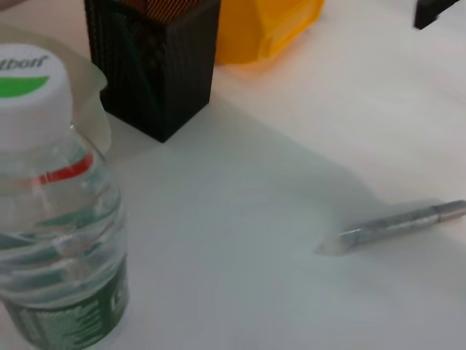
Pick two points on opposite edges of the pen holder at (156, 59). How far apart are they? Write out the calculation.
Real span: about 8.7 cm
Edge pixels: (102, 71), (212, 71)
Apparent span = 212 - 102 = 110 px
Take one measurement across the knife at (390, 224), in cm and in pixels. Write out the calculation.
Real span: about 1.5 cm
Edge pixels: (388, 217), (394, 237)
Apparent span = sqrt((394 - 388)^2 + (237 - 217)^2) = 21 px
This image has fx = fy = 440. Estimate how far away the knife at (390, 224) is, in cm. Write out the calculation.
Depth = focal length * real span / apparent span = 440 * 1.5 / 21 = 31.4 cm
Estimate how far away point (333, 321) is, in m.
0.279
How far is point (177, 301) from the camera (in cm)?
27.2
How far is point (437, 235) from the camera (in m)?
0.337
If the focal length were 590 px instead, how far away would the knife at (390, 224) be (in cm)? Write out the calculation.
Depth = focal length * real span / apparent span = 590 * 1.5 / 21 = 42.1 cm
